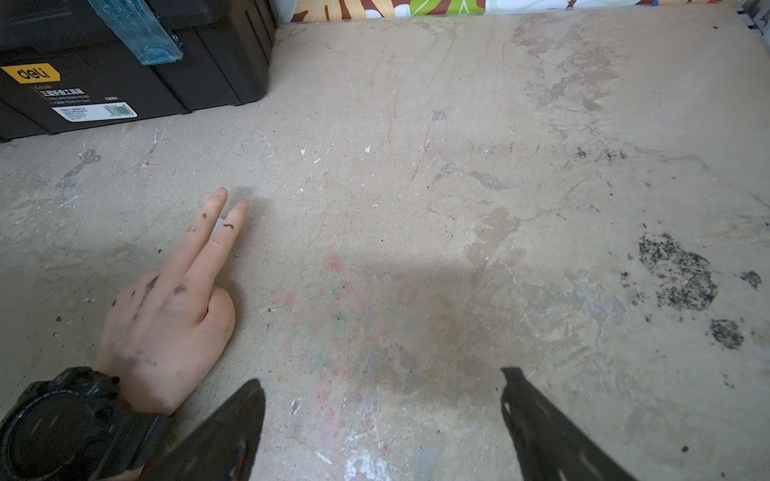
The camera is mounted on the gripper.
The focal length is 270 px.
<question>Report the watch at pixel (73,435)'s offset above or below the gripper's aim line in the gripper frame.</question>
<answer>down: 5.6 cm</answer>
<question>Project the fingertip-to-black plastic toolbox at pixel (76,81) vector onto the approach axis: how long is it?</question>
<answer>26.7 cm</answer>
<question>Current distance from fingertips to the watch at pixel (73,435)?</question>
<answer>16.8 cm</answer>
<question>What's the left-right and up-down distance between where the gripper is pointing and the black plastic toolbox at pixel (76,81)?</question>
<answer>left: 33.4 cm / up: 10.1 cm</answer>
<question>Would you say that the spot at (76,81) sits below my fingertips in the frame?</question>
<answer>no</answer>
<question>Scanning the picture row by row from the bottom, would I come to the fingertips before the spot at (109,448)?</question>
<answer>no</answer>
